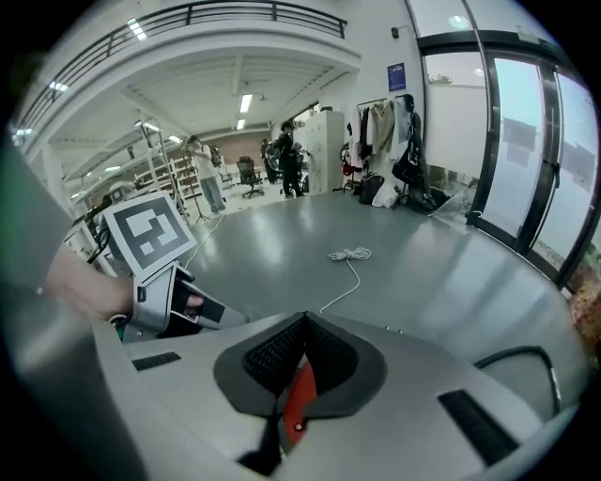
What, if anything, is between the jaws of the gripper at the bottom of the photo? A red object with a dark part is between the jaws.
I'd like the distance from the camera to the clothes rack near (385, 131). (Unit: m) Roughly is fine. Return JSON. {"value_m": 1.4}
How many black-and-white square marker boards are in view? There is one black-and-white square marker board.
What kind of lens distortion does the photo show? Strong fisheye distortion with dark corners.
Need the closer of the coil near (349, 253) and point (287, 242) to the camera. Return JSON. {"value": "coil near (349, 253)"}
